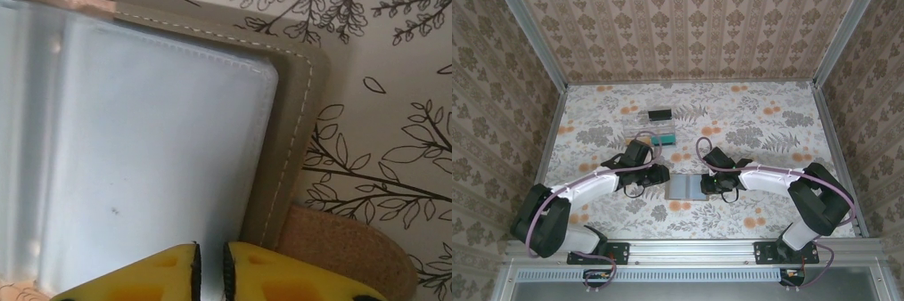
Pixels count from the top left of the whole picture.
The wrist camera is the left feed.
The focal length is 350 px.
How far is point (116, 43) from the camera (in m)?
0.09
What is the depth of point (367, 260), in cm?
8.8
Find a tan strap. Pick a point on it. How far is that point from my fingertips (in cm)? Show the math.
Where the fingertips would meet: at (212, 258), depth ~ 9.3 cm
Tan strap: at (340, 247), depth ~ 8.9 cm
Ahead = object depth - fingertip depth = 8.9 - 9.3 = -0.4 cm
Right of the fingertips ~ 3.3 cm
Down from the fingertips ~ -0.4 cm
Total distance = sqrt(ahead**2 + right**2 + down**2) = sqrt((-0.4)**2 + 3.3**2 + (-0.4)**2) = 3.3 cm
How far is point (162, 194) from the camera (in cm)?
9.7
